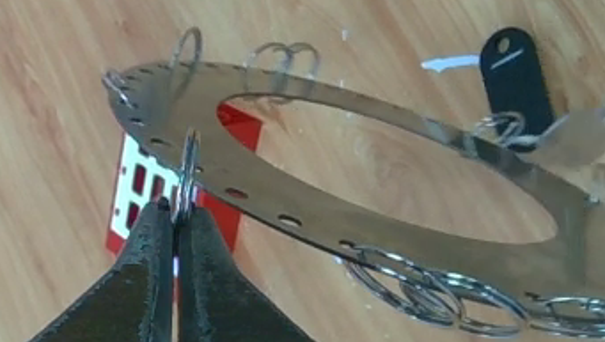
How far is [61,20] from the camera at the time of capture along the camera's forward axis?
0.460m

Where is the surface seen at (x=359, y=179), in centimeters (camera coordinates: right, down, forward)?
(2.3, 0.3, 34.6)

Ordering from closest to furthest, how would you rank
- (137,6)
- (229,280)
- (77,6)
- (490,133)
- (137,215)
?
1. (229,280)
2. (490,133)
3. (137,215)
4. (137,6)
5. (77,6)

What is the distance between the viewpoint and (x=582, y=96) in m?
0.284

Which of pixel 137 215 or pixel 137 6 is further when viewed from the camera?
pixel 137 6

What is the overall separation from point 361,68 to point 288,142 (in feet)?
0.177

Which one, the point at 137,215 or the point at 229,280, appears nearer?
the point at 229,280

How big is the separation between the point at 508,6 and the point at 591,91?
0.140ft

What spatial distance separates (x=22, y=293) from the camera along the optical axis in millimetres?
539

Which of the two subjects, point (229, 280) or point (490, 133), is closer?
point (229, 280)

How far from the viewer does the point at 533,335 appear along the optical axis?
0.312 meters

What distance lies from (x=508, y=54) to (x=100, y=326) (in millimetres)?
235

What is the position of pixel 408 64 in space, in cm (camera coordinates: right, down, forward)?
(4.2, -4.4, 32.3)

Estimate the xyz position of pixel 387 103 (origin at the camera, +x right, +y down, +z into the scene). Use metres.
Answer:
(0.034, -0.029, 0.329)

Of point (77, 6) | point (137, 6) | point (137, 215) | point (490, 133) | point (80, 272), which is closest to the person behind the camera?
point (490, 133)

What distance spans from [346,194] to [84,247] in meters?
0.209

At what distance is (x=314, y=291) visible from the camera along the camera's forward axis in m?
0.372

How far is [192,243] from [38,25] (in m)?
0.404

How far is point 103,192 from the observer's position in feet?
1.510

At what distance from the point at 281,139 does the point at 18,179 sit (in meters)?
0.243

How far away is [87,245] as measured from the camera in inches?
18.88

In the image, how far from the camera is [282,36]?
0.359 metres

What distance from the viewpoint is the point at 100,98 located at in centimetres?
44.9
